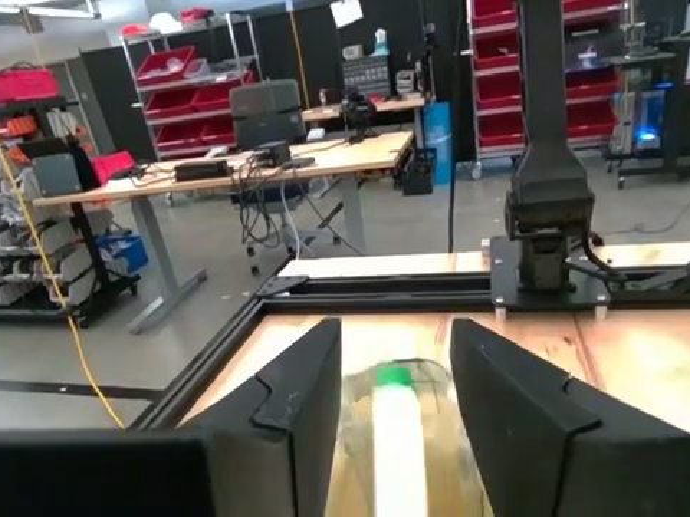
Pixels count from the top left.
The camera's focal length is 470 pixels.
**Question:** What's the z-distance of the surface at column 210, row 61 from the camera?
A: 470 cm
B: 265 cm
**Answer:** A: 470 cm

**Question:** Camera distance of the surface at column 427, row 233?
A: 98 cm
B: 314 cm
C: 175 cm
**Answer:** B: 314 cm

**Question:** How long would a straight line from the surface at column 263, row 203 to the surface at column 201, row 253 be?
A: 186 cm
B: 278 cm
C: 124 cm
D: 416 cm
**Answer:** C: 124 cm

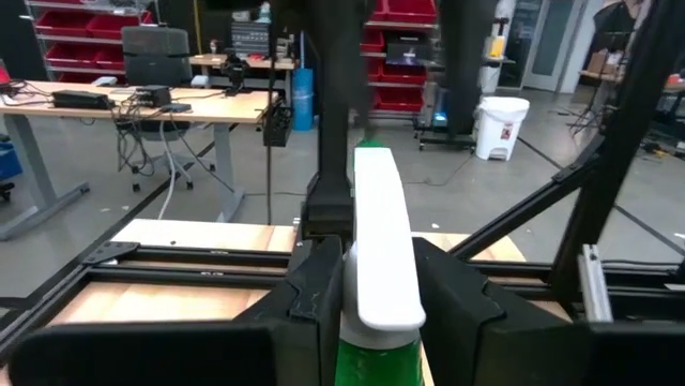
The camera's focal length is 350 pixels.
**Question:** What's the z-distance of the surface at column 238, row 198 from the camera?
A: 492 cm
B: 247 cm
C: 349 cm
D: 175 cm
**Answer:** B: 247 cm

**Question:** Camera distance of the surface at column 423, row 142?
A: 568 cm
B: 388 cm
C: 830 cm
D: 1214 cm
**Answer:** B: 388 cm

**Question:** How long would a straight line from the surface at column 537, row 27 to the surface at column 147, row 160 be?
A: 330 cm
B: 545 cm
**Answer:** B: 545 cm

